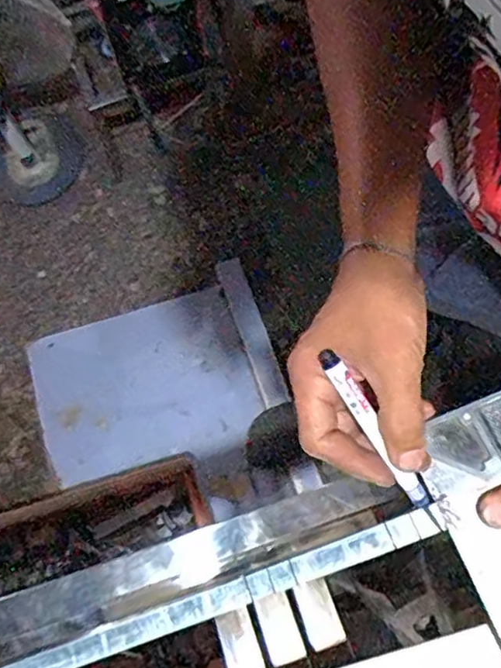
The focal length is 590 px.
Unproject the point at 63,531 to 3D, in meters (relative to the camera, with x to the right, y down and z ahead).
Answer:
(-0.364, 0.381, 1.146)

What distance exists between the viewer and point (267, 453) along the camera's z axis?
4.234 feet

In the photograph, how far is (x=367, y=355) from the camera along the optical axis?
1.091 ft

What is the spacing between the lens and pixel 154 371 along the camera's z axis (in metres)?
1.341

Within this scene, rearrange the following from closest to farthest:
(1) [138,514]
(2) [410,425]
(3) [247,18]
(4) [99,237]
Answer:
(2) [410,425] < (1) [138,514] < (3) [247,18] < (4) [99,237]

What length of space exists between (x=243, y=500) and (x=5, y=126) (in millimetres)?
1057

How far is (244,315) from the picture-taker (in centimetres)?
142.8

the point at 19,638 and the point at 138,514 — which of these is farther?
the point at 138,514

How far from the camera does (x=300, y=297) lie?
1.478 metres

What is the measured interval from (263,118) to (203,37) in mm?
294

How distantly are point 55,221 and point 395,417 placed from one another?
133.8 cm

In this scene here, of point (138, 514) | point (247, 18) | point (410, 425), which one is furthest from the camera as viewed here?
point (247, 18)

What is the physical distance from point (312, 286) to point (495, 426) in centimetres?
113.7

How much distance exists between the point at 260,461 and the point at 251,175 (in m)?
0.754

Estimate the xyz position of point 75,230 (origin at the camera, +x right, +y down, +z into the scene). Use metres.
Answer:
(-0.452, -0.268, 1.492)

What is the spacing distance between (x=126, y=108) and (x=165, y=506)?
942 mm

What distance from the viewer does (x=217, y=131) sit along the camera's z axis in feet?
5.036

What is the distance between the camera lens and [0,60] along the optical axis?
1245 mm

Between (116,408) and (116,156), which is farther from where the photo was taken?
(116,156)

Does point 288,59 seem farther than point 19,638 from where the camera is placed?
Yes

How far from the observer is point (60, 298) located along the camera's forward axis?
4.661 feet

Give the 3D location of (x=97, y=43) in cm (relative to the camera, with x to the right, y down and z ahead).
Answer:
(-43.2, -82.2, 160.9)

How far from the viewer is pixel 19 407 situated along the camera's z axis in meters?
1.316
